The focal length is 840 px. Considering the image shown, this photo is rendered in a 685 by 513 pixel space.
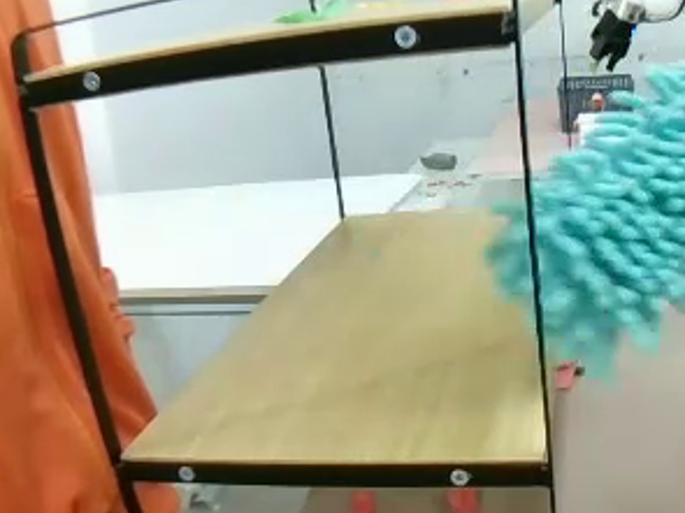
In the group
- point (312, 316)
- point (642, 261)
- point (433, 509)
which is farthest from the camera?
point (433, 509)

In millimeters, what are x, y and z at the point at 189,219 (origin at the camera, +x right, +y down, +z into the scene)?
(-278, -68, 1507)

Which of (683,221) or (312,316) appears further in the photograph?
(312,316)

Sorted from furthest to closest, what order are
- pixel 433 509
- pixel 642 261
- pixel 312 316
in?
1. pixel 433 509
2. pixel 312 316
3. pixel 642 261

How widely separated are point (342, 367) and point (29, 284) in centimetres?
28.7

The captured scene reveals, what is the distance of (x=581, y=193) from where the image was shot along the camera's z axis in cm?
38.3

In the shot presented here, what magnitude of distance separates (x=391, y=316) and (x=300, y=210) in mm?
971

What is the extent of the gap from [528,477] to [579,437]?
0.325 meters

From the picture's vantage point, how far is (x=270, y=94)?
9.093 feet

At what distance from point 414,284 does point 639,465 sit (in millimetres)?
219

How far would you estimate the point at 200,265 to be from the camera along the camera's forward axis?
48.69 inches

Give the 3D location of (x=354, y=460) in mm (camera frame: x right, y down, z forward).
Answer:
(4, 86, 348)

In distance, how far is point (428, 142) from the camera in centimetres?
358.5

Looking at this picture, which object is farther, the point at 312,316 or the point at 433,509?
the point at 433,509

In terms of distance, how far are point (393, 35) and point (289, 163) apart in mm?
2626

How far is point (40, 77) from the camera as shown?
1.071ft

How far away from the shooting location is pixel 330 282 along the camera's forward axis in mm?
568

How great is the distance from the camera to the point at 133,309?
47.13 inches

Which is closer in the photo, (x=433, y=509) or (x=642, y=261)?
(x=642, y=261)

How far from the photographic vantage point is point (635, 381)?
69.9 cm

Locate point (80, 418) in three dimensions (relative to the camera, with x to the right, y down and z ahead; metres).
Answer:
(-0.211, 0.126, 0.642)

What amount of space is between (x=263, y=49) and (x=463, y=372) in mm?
195

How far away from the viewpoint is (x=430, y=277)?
1.800 ft
